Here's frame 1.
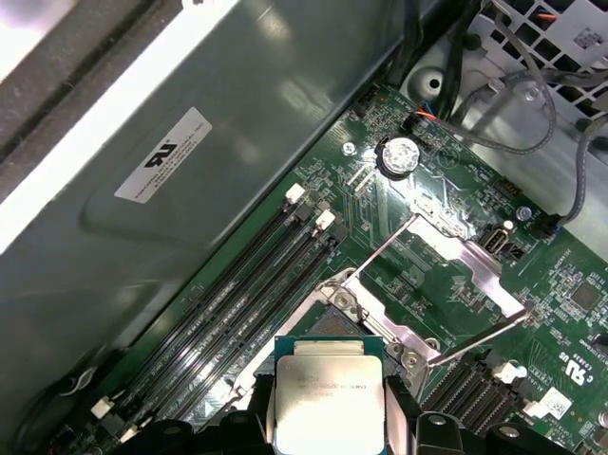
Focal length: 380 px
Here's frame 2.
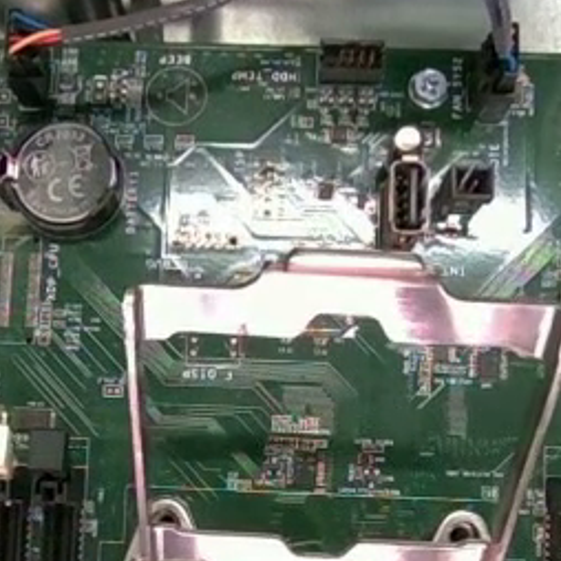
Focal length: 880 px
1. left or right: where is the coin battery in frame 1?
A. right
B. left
A
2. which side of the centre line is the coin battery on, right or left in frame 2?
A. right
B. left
B
